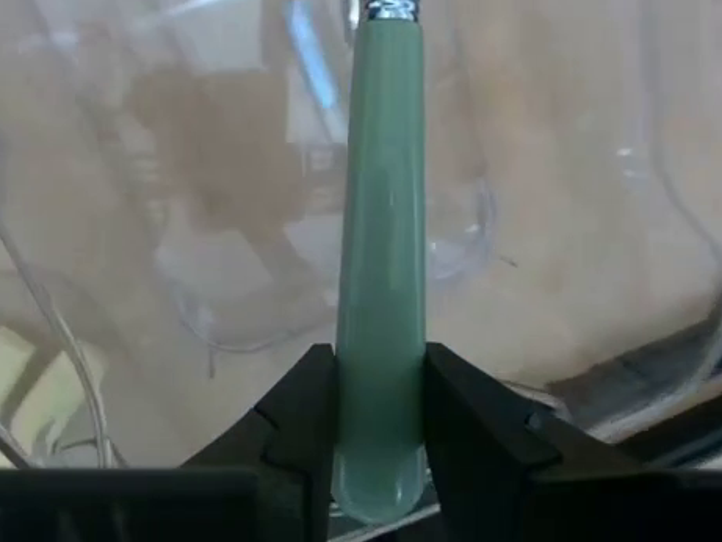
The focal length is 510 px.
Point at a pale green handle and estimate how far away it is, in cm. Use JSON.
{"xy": [379, 320], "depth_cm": 9.8}
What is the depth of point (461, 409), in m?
0.077
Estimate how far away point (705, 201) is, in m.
0.249
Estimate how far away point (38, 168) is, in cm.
18.6
